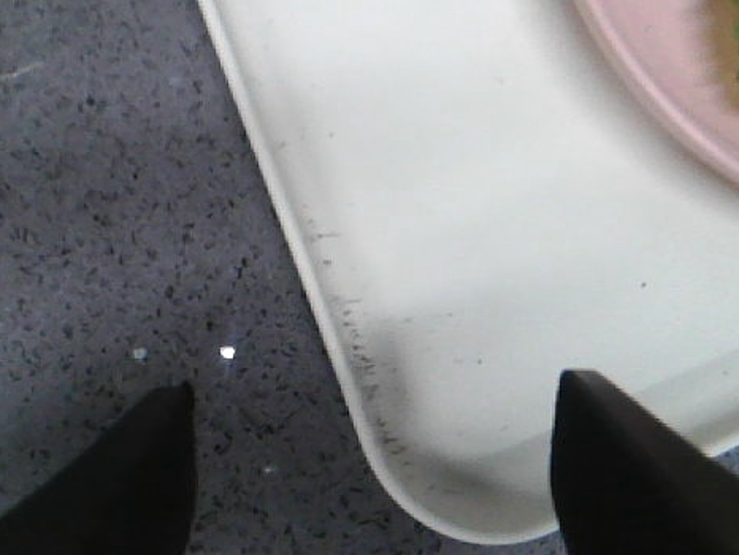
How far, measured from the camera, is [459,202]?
0.210 metres

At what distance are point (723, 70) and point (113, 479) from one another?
0.627ft

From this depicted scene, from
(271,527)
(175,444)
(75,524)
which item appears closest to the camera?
(75,524)

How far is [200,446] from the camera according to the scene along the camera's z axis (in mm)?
192

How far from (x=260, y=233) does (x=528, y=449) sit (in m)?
0.089

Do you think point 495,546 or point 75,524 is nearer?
point 75,524

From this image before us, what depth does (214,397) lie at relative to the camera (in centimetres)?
19.5

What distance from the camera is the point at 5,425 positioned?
0.612 ft

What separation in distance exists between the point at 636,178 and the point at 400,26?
78 mm

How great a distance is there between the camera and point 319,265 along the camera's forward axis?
7.94 inches

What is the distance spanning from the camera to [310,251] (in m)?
0.201

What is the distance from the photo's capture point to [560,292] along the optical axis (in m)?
0.212

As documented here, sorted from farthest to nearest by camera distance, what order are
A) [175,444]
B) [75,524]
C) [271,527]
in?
[271,527]
[175,444]
[75,524]

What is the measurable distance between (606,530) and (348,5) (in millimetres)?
157

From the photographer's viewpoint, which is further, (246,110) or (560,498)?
(246,110)

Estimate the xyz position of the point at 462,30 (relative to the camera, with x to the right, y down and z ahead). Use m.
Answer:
(0.026, -0.069, 0.215)

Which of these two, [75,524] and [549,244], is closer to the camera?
[75,524]

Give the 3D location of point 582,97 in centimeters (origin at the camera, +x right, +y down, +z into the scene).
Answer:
(5.9, -5.0, 21.6)

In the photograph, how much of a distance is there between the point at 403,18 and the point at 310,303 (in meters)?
0.083

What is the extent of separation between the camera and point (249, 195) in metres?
0.202

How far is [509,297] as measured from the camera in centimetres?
21.0

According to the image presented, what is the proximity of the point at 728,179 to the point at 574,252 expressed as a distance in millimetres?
45

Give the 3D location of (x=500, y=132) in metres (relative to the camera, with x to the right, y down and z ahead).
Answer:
(0.036, -0.040, 0.214)
